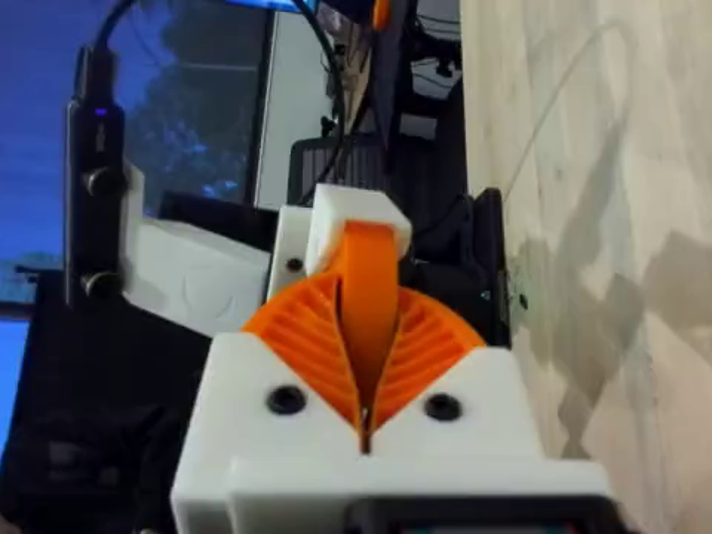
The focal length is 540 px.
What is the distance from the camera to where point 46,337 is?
180.1 cm

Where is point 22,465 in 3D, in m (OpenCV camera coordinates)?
(-0.776, 0.462, 1.260)

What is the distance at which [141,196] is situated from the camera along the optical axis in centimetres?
30.9

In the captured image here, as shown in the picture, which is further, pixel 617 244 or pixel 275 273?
pixel 617 244

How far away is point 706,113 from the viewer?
25.7 cm

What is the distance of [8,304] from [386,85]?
1924mm

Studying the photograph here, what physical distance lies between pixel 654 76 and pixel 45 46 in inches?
113.91

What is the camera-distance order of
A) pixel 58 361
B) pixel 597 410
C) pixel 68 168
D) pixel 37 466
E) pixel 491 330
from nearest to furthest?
pixel 68 168 → pixel 597 410 → pixel 491 330 → pixel 37 466 → pixel 58 361

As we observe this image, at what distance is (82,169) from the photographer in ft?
0.962

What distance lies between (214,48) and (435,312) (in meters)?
3.049

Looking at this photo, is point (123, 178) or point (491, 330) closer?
point (123, 178)

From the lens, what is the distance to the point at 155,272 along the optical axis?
310 mm

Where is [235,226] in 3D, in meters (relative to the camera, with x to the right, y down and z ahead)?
(-0.076, -0.026, 0.339)

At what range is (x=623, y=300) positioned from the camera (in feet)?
0.993

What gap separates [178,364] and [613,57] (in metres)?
1.744

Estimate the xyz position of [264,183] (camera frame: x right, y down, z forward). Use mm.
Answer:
(-449, -412, 2656)

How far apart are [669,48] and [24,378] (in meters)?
1.978

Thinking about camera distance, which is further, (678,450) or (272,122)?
(272,122)

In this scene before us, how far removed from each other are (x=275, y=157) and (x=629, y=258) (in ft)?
8.354

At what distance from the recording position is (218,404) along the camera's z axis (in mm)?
136

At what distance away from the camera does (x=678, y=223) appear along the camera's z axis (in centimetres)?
26.7

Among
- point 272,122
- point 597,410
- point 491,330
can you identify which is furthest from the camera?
point 272,122

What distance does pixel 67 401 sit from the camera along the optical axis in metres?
1.749
